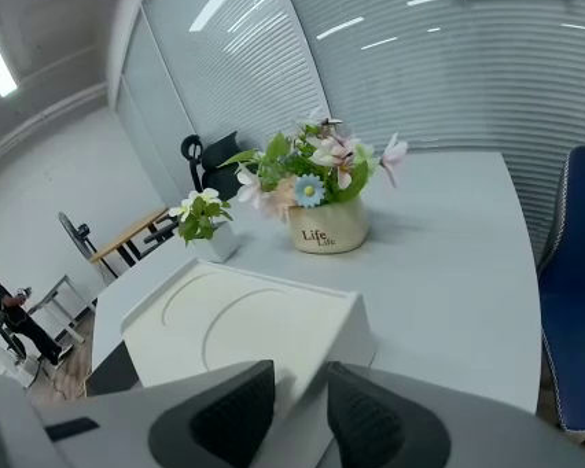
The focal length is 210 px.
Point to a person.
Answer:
[2, 299]

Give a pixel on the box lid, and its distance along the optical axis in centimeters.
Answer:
[242, 327], 14.4 centimeters

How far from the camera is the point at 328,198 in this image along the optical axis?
0.264 metres

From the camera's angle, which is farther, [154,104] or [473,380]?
[154,104]

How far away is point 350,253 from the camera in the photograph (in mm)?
294

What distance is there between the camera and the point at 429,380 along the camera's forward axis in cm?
11.6

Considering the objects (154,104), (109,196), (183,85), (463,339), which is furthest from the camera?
(109,196)

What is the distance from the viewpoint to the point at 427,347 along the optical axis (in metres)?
0.139

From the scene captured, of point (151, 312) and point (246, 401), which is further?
point (151, 312)

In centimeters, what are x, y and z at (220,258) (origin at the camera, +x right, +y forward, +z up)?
(-14.7, 40.8, -4.8)

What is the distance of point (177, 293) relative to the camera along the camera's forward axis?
224mm

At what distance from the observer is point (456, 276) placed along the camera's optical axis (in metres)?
0.187

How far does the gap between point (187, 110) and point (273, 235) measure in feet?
4.896

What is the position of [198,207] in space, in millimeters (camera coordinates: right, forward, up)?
(-166, 354, 49)

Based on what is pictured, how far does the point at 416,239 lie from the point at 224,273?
257 millimetres

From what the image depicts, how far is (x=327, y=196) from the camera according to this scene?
262 mm

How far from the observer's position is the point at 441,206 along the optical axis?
0.314 m

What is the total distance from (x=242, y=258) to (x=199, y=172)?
1.229 metres

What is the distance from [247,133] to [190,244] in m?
0.786
